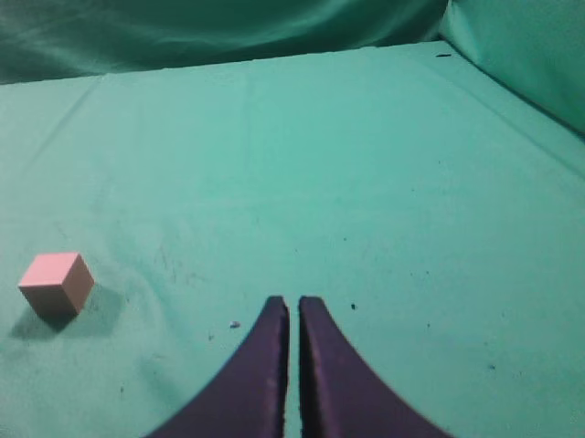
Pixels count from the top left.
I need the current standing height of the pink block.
3.0 cm
